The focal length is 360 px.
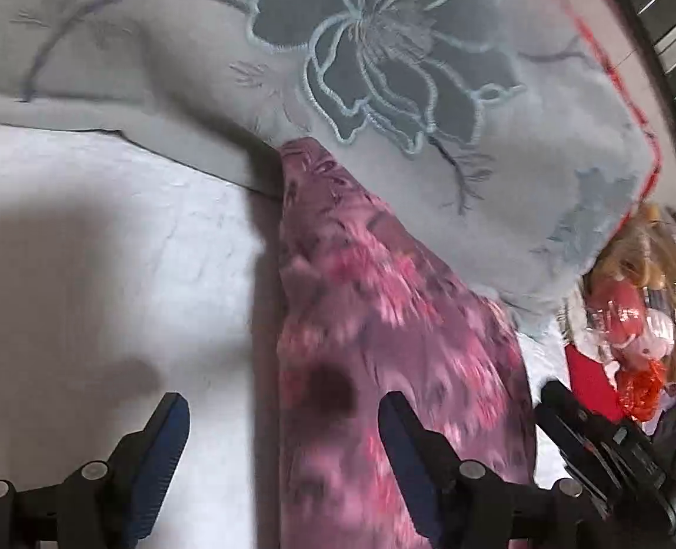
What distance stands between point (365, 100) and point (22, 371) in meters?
0.217

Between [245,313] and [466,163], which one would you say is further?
[466,163]

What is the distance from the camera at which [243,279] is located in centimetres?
19.4

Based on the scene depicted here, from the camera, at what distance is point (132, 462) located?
0.219 feet

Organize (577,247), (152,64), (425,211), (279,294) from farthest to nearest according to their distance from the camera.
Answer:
(577,247)
(425,211)
(279,294)
(152,64)

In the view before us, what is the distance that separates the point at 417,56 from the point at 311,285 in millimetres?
144

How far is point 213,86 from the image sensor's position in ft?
0.530

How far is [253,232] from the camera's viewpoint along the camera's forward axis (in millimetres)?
216

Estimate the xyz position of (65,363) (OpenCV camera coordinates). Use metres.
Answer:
(-0.111, 0.035, 0.115)

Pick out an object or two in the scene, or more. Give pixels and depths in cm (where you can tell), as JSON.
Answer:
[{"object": "small garment", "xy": [378, 391]}, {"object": "white bedsheet", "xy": [37, 285], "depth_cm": 12.1}, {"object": "grey blanket", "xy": [243, 37], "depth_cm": 15.0}]

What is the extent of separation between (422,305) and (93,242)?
0.168 m

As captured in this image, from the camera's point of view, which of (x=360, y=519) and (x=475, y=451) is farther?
(x=475, y=451)

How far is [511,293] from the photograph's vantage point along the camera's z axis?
0.338 meters

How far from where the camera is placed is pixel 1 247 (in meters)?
0.115

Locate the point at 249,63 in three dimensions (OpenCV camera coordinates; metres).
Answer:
(-0.041, -0.109, 0.159)

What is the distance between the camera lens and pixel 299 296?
6.37 inches

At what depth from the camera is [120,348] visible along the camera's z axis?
13.5 cm

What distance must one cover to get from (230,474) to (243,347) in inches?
2.50
